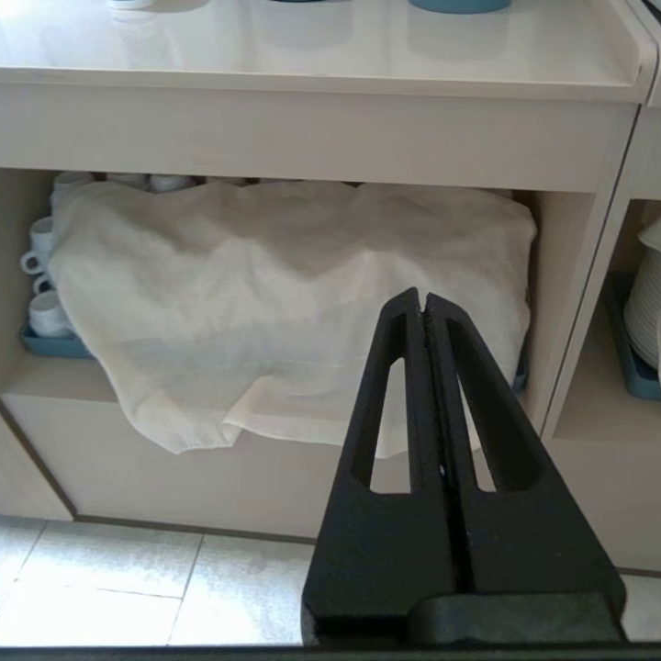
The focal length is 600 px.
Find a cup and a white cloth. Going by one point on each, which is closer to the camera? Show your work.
Cup: pixel (50, 322), depth ≈ 93.6 cm
White cloth: pixel (225, 281), depth ≈ 84.9 cm
Compare the depths: 84.9 < 93.6
Closer: white cloth
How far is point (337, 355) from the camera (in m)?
0.852
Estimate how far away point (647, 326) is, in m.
0.878
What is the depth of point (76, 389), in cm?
91.8
